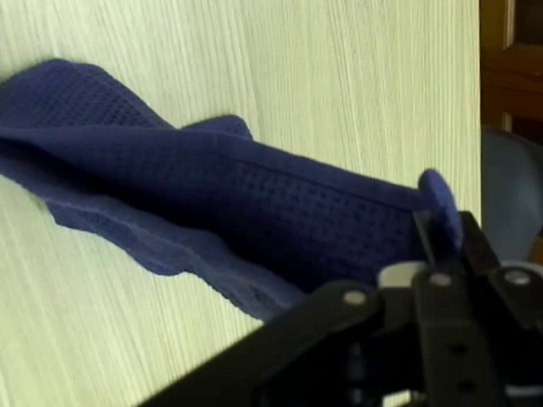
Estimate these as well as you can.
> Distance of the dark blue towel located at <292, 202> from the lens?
around 18.0 centimeters
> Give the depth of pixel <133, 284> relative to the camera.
around 47.4 centimeters
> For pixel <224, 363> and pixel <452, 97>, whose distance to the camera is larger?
pixel <452, 97>
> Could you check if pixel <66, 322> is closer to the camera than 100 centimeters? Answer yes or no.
yes
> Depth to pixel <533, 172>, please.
around 120.0 centimeters
